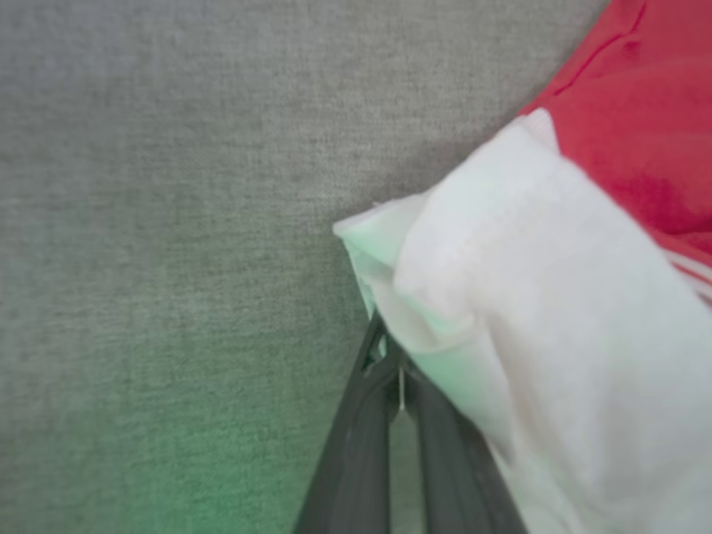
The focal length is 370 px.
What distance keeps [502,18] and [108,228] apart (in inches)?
4.85

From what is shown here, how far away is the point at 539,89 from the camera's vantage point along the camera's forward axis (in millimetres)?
101

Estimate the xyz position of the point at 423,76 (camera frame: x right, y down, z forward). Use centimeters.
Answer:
(1.9, -5.4, 9.8)

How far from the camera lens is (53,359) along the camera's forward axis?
0.09 m

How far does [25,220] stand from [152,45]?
53 millimetres

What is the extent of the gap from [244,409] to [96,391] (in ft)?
0.11

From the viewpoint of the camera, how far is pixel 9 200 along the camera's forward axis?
0.291 feet

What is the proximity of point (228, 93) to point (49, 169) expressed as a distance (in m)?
0.04

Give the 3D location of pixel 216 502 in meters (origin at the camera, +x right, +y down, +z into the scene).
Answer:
(-0.035, 0.059, 0.094)

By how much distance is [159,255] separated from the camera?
0.09 meters

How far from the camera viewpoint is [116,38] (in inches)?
3.70

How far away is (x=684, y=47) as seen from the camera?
0.347 feet

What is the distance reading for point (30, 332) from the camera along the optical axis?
89mm

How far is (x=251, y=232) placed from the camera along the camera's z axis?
0.09 meters

